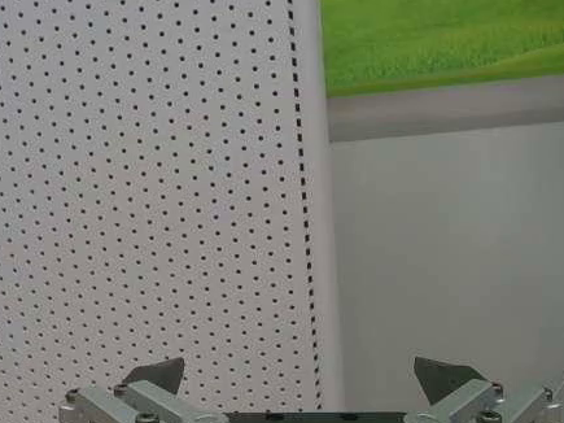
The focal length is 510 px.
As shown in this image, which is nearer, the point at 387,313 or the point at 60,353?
the point at 60,353

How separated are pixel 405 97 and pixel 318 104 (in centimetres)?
53.8

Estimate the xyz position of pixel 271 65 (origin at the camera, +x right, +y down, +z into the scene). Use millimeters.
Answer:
(-10, -134, 483)

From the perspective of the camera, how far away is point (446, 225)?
39.69 inches

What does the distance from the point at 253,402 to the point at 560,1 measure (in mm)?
887

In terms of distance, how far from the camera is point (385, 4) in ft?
3.194

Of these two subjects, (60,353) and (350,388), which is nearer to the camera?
(60,353)

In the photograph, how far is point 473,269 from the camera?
1.013m

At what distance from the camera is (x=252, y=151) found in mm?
493

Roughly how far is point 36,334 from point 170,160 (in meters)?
0.239

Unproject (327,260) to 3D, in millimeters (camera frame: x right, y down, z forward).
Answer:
(46, 50, 519)

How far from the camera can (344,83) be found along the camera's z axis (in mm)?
997

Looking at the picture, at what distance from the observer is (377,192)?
1015 millimetres

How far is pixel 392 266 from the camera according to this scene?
102.8 cm

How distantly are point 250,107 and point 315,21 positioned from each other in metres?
0.102

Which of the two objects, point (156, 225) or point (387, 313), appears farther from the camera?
point (387, 313)

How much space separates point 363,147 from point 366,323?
0.359 m

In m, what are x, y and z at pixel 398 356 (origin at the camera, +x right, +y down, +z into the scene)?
(0.244, 0.303, 1.049)

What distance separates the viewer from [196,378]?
52.3 cm

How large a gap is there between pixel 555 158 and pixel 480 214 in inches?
6.65

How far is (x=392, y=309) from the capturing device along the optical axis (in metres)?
1.039
